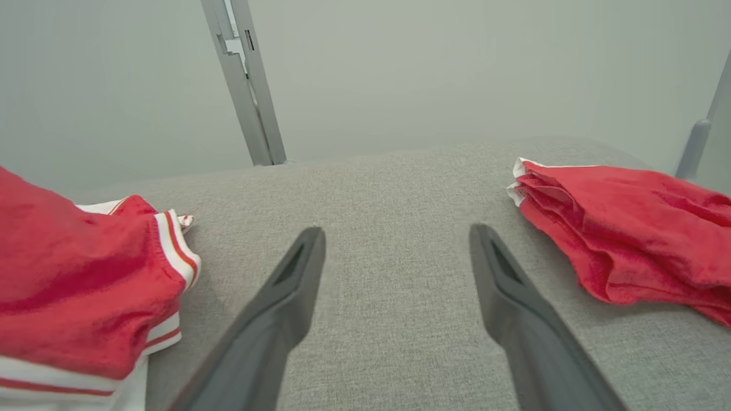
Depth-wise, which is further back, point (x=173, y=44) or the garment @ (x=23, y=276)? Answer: Point (x=173, y=44) lies farther out.
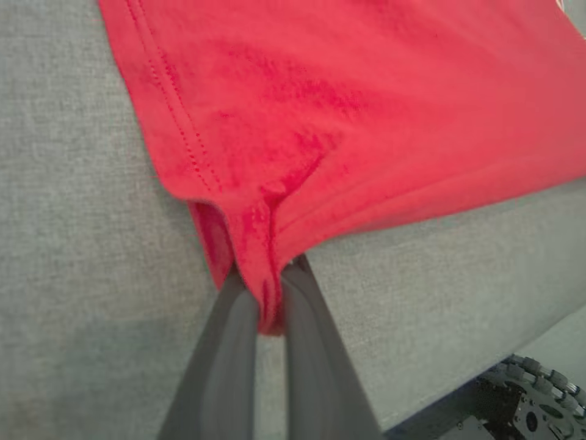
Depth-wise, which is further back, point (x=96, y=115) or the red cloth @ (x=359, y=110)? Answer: The red cloth @ (x=359, y=110) lies farther out.
